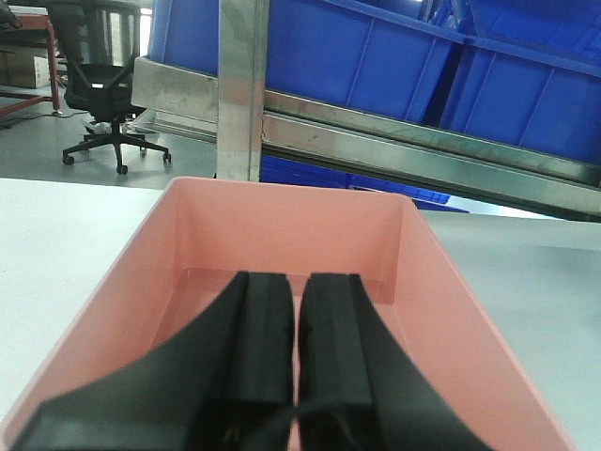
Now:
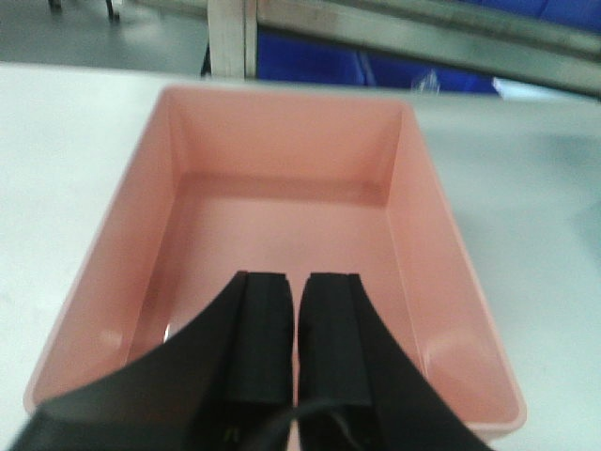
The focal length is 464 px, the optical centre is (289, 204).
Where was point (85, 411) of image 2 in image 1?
on the gripper
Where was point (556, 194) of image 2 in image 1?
[564, 298]
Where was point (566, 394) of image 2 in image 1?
out of view
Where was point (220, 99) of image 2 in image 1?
[227, 189]
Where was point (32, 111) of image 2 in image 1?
[39, 214]
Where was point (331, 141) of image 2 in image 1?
[335, 234]
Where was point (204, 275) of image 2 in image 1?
hidden
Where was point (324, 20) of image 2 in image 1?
[322, 145]
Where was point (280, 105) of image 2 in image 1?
[285, 196]
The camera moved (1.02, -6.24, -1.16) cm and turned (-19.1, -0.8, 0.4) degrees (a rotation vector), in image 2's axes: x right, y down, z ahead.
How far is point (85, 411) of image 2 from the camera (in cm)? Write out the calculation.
In image 1: it moves with the camera, so can't triangulate
Depth: about 5.6 cm
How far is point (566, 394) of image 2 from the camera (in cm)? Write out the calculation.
In image 1: out of view, so can't triangulate
Depth: about 35.4 cm
